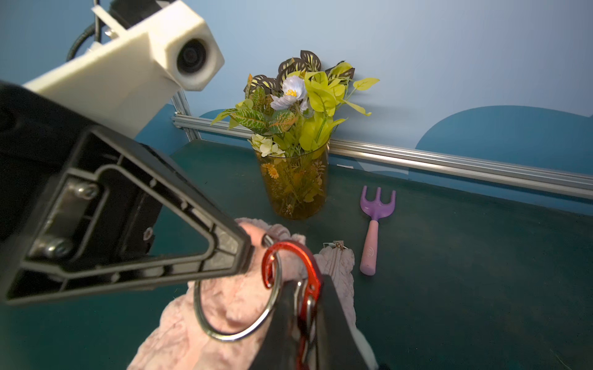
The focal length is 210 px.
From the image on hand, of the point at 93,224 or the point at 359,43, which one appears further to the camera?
the point at 359,43

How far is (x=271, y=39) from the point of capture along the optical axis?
50.9cm

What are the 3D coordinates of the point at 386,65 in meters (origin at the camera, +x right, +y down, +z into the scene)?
(0.190, -0.217, 0.443)

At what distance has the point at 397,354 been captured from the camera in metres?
0.29

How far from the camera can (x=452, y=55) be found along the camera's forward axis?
0.39m

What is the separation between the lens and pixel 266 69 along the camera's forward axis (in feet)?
1.83

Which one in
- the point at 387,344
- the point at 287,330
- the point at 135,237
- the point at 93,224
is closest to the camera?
the point at 287,330

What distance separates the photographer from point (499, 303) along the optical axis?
0.32m

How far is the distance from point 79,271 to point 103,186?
0.03m

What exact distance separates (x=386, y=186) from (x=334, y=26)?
0.37 m

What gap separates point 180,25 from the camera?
97 millimetres

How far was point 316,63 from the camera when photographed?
1.526 feet

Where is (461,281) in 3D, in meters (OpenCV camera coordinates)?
(0.279, 0.170, 0.350)

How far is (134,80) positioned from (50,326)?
1.683 ft

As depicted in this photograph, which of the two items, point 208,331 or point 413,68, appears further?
point 413,68

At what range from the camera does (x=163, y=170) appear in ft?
0.33

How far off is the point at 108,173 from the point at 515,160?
0.65 meters
